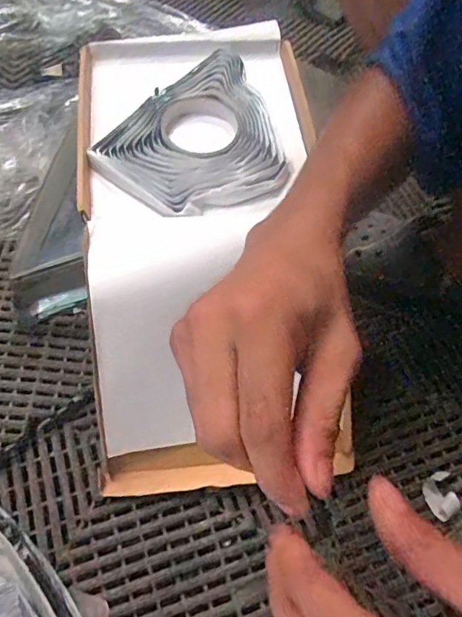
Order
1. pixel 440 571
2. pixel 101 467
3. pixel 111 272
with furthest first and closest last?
pixel 101 467, pixel 111 272, pixel 440 571

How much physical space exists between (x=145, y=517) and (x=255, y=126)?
1.265ft

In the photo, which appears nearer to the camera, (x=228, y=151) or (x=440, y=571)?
(x=440, y=571)

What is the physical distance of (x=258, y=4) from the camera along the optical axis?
2.857 ft

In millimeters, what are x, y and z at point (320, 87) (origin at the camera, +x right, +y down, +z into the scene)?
(146, -361, 836)

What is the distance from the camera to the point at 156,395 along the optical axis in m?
0.444

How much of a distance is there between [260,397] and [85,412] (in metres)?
0.343

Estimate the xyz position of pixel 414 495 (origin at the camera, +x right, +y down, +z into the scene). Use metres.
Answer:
(0.172, 0.175, 0.518)

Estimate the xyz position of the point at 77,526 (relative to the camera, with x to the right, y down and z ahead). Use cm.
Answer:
(-13.5, 19.0, 46.2)

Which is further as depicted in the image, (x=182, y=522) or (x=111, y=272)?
(x=182, y=522)

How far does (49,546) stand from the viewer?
0.448m

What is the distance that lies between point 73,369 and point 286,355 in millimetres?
361

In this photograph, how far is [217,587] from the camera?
17.78 inches

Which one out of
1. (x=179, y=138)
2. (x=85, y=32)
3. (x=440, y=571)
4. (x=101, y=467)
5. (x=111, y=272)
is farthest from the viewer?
(x=85, y=32)

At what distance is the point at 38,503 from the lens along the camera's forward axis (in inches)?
18.38

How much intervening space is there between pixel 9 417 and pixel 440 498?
40.2cm

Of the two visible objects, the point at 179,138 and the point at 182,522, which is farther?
the point at 179,138

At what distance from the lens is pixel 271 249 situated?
0.272 metres

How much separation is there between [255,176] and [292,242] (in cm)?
23.4

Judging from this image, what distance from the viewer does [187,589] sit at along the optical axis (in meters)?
0.448

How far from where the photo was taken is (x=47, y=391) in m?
0.506

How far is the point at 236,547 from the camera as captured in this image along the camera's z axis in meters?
0.469

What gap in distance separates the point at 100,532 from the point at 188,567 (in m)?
0.082
